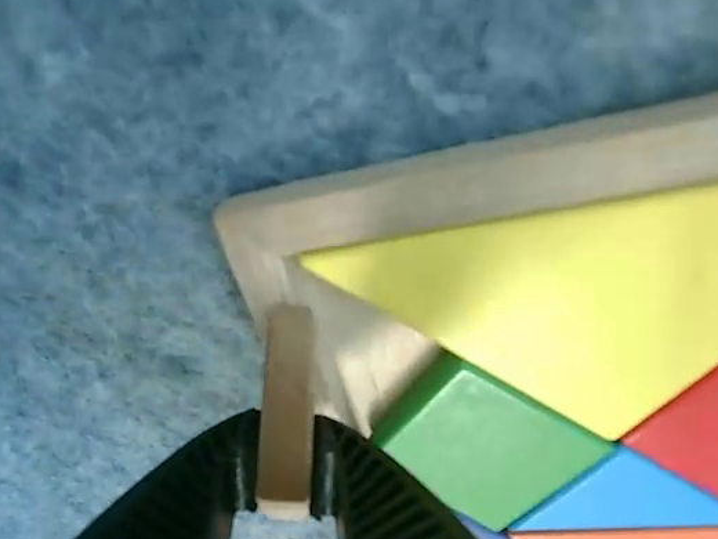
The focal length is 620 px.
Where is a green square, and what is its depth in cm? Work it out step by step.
Position in the image: (486, 447)
Opposite edges: (398, 401), (556, 489)
Apparent span = √((556 - 398)² + (489 - 401)²) = 181 px
Actual span ≈ 3.7 cm
Distance = focal length × actual span / apparent span = 620 × 3.7 / 181 = 12.7 cm
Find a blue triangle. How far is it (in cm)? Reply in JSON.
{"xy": [627, 494], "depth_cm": 12.4}
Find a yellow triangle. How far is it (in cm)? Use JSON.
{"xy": [599, 308], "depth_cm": 10.2}
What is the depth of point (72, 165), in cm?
11.4
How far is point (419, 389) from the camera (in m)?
0.123
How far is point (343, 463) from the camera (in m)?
0.108
